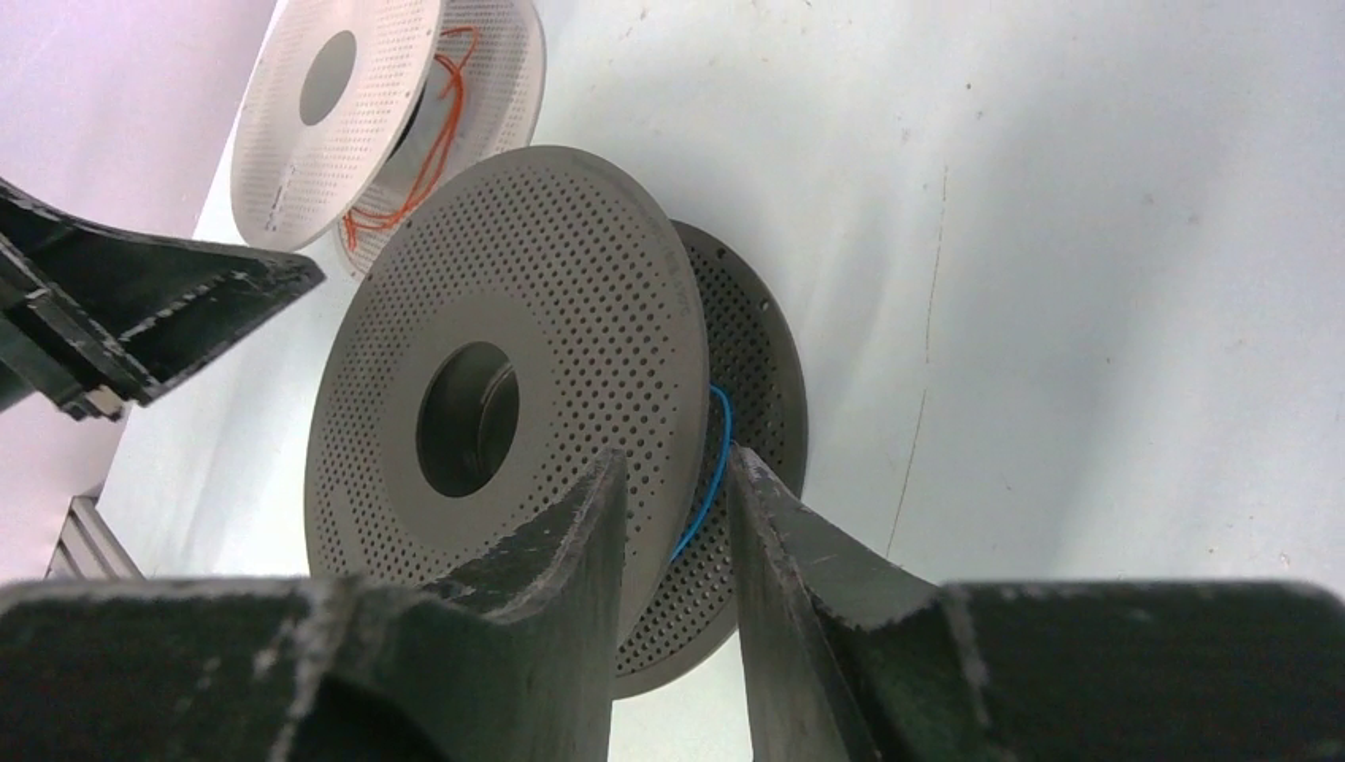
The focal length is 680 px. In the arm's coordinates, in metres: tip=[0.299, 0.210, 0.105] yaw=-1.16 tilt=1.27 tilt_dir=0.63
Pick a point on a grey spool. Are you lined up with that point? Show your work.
Grey spool: pixel (689, 619)
Going straight down, the gripper lands at: (841, 509)
Offset right in the image ≈ -0.054 m
Offset up in the image ≈ -0.034 m
Image right, in the arm's axes = (cos(yaw), sin(yaw)) = (cos(-1.16), sin(-1.16)) = (0.399, -0.917)
Image up, in the arm's axes = (-sin(yaw), cos(yaw)) = (0.917, 0.399)
Move = offset right × image right + offset up × image up = -0.054 × (0.399, -0.917) + (-0.034) × (0.917, 0.399) = (-0.053, 0.036) m
New position = tip + move = (0.299, 0.210) + (-0.053, 0.036) = (0.246, 0.246) m
Distance to move = √((-0.053)² + 0.036²) = 0.064 m
Lined up (within 0.02 m)? 0.064 ≥ 0.02, so no
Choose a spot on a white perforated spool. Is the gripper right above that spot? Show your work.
White perforated spool: pixel (305, 165)
Going straight down, the gripper lands at: (841, 509)
Offset right in the image ≈ -0.243 m
Offset up in the image ≈ 0.186 m
Image right, in the arm's axes = (cos(yaw), sin(yaw)) = (cos(-1.16), sin(-1.16)) = (0.399, -0.917)
Image up, in the arm's axes = (-sin(yaw), cos(yaw)) = (0.917, 0.399)
Move = offset right × image right + offset up × image up = -0.243 × (0.399, -0.917) + 0.186 × (0.917, 0.399) = (0.074, 0.297) m
New position = tip + move = (0.299, 0.210) + (0.074, 0.297) = (0.373, 0.507) m
Distance to move = √(0.074² + 0.297²) = 0.306 m
Lined up (within 0.02 m)? 0.306 ≥ 0.02, so no
